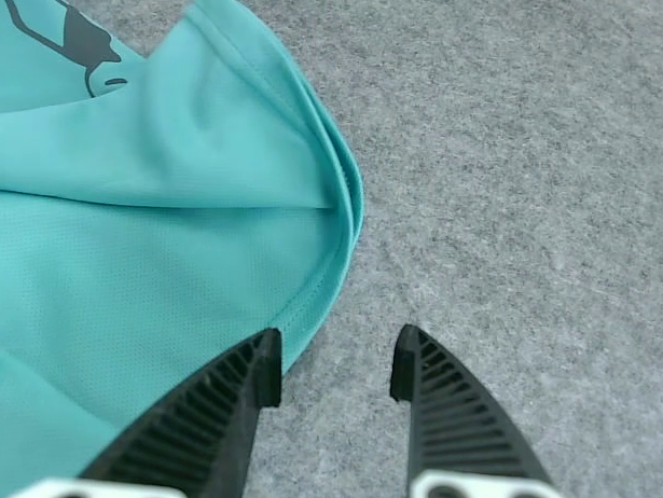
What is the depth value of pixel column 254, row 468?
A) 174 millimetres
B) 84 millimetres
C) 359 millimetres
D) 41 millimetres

A)

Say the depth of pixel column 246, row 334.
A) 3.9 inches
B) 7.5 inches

B)

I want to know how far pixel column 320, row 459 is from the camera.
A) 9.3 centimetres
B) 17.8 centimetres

B)

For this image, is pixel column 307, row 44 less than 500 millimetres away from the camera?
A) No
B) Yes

B)

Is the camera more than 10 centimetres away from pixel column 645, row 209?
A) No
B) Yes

B)

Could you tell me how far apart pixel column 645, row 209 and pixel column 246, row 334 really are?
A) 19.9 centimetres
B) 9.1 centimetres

A)

